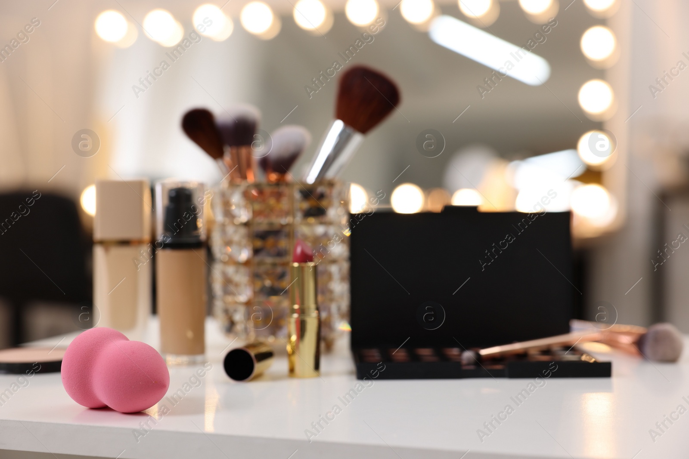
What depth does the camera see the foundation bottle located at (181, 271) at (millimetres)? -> Roughly 441mm from the viewpoint.
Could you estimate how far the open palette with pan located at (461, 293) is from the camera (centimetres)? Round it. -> Its depth is about 46cm.
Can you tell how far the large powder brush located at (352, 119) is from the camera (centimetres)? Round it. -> Close to 46cm.
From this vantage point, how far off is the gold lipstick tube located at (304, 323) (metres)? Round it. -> The camera is 0.42m from the gold lipstick tube located at (304, 323).
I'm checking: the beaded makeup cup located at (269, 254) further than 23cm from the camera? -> yes
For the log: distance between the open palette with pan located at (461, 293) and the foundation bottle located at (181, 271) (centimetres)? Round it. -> Best guess: 17cm.
